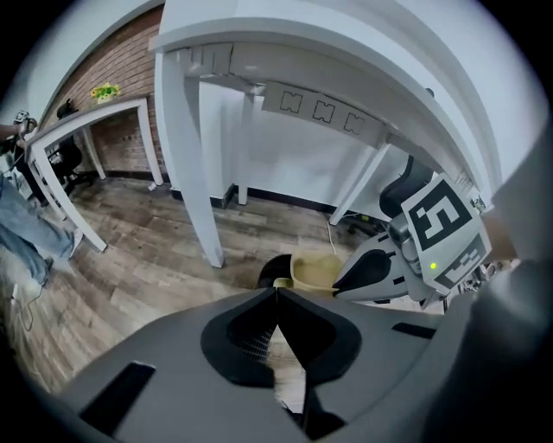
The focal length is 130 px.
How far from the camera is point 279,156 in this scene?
80.4cm

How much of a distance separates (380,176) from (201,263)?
1331 millimetres

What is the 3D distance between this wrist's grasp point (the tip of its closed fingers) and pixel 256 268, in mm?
586

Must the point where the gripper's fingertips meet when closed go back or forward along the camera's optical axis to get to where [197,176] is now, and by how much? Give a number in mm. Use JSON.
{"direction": "forward", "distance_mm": 161}

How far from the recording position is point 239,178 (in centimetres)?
80.6

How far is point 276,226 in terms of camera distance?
885 mm

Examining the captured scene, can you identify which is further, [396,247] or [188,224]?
[188,224]

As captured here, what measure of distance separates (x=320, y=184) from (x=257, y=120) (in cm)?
60.9

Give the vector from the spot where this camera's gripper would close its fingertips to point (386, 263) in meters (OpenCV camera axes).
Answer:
(0.134, -0.001, 0.023)

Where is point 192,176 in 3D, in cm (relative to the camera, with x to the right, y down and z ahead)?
(-18.6, -10.4, 25.6)

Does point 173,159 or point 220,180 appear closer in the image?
point 173,159

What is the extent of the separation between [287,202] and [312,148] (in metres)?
0.47

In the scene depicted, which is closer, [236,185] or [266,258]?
[266,258]

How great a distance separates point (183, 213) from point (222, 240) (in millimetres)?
369

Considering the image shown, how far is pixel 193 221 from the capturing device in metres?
0.36

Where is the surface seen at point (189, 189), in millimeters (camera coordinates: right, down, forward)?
(-207, -78, 279)

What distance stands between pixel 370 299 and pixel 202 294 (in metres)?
0.63

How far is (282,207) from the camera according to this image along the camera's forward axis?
104.3 centimetres

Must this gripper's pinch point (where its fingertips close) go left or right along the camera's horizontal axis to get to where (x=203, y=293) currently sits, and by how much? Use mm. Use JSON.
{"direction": "left", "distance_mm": 334}

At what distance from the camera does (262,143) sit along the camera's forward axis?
74.7cm

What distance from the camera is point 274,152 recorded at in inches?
31.03

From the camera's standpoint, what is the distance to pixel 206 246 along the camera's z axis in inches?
18.05

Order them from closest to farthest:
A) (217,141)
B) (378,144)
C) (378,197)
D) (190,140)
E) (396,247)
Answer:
(396,247) → (190,140) → (378,144) → (217,141) → (378,197)

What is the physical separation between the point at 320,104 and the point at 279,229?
2.340 feet

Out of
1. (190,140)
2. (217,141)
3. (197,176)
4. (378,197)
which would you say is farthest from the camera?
(378,197)

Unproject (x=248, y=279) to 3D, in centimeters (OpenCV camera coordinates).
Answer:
(-13.2, 28.2, 60.3)

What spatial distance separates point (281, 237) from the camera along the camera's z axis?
83.0 centimetres
